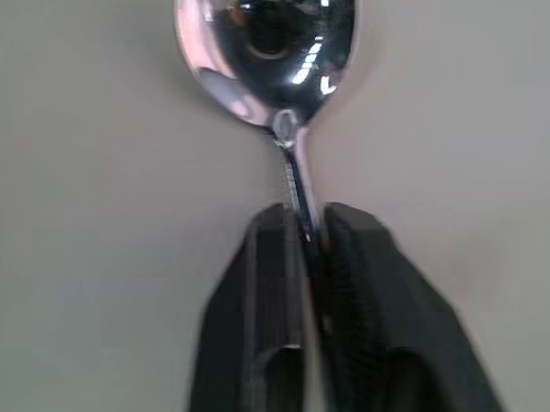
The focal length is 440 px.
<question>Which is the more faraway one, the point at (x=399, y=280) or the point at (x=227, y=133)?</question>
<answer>The point at (x=227, y=133) is deeper.</answer>
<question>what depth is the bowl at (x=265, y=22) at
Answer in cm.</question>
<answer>10.2 centimetres or so.</answer>
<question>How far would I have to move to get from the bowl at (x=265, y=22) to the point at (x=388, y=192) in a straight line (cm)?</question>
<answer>Looks like 5.0 centimetres.</answer>
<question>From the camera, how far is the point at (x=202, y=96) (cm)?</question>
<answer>11.1 centimetres.</answer>
